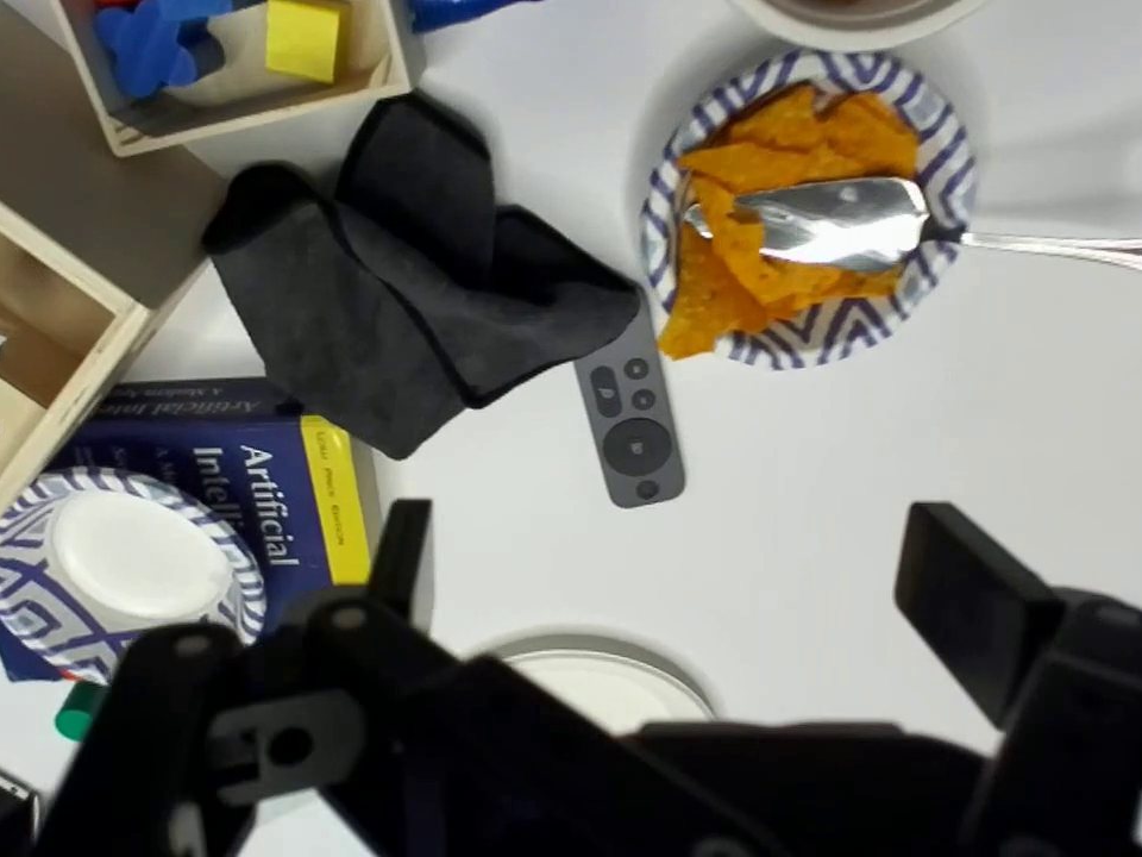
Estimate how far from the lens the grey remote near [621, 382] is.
48.1 centimeters
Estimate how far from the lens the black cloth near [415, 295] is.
40.3 centimeters
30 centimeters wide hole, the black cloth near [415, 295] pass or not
yes
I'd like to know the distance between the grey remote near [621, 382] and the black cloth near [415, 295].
13.7 centimeters
